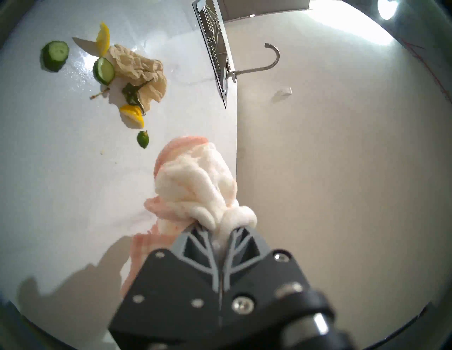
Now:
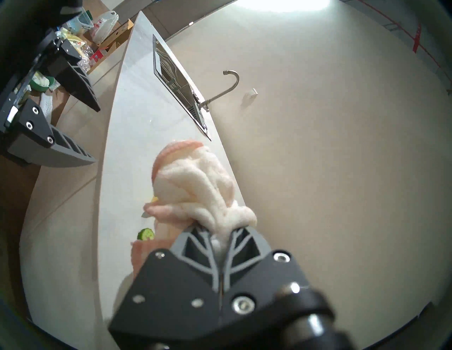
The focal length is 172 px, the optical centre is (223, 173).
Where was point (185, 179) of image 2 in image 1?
moved
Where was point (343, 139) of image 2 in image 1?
[366, 165]
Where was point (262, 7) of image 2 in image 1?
[326, 22]
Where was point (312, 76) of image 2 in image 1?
[354, 95]
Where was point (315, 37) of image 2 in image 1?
[368, 64]
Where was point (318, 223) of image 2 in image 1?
[308, 243]
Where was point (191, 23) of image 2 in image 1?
[252, 15]
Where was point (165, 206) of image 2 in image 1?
moved
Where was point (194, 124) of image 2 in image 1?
[213, 76]
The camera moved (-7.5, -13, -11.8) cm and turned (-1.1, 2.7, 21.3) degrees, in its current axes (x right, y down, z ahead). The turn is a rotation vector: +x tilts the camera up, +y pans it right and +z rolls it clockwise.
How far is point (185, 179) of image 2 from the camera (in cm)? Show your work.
Match in image 1: it moved, so can't triangulate
Depth ≈ 10.1 cm
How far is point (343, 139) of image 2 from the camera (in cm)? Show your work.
Match in image 1: (366, 165)
Lens distortion: too large to triangulate
Depth ≈ 104.0 cm
